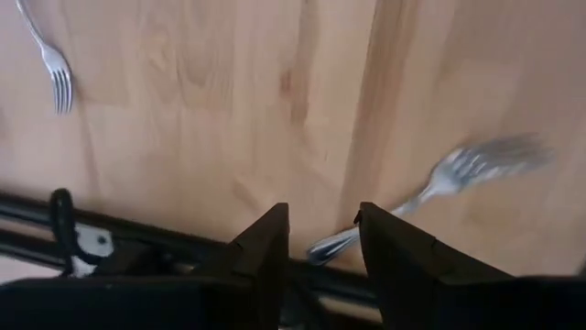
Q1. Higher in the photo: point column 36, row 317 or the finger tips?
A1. the finger tips

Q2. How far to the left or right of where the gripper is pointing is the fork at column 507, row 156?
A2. right by 137 mm

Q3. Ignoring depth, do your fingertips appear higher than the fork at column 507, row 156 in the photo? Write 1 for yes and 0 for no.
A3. 0

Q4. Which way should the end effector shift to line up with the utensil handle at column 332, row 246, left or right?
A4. right

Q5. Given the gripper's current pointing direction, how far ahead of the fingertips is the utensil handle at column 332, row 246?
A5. 124 mm

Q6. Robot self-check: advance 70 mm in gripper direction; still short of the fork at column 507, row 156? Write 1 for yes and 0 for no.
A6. 1

